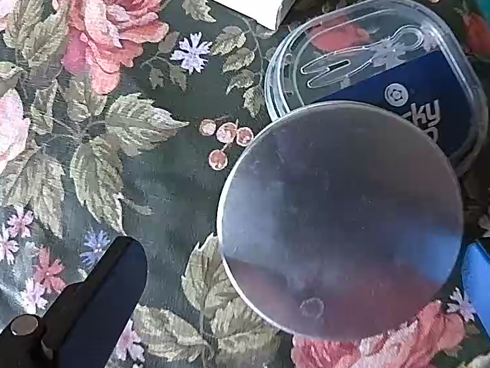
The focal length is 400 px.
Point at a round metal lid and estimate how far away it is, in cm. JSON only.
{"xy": [342, 220], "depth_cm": 10.1}
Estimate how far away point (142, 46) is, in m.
0.141
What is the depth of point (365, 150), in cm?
10.2
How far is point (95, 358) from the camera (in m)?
0.074
